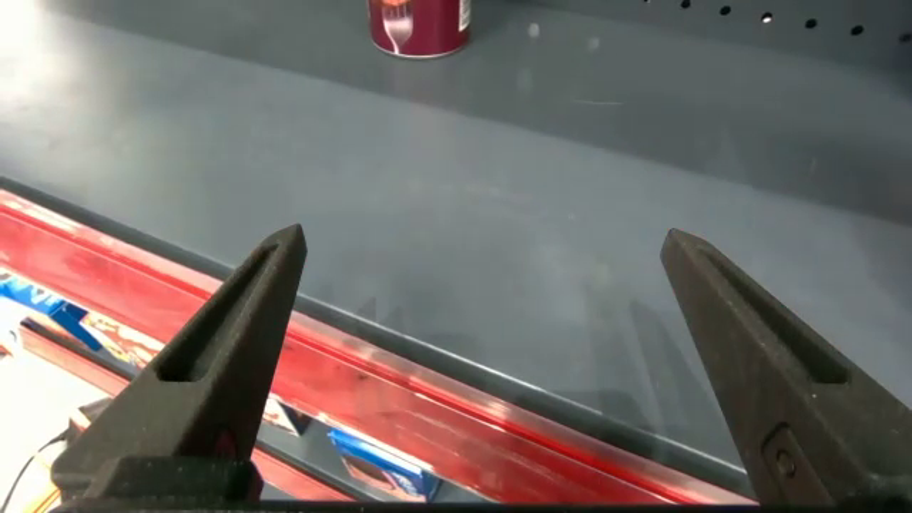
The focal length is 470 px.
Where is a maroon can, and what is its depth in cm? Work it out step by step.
Pixel: (418, 24)
Opposite edges: (369, 29), (466, 29)
Span in pixels = 466 - 369 = 97 px
Real span ~ 6.0 cm
Distance = focal length * real span / span in pixels = 470 * 6.0 / 97 = 29.1 cm
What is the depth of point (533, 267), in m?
0.186
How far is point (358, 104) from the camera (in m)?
0.255
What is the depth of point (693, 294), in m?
0.107
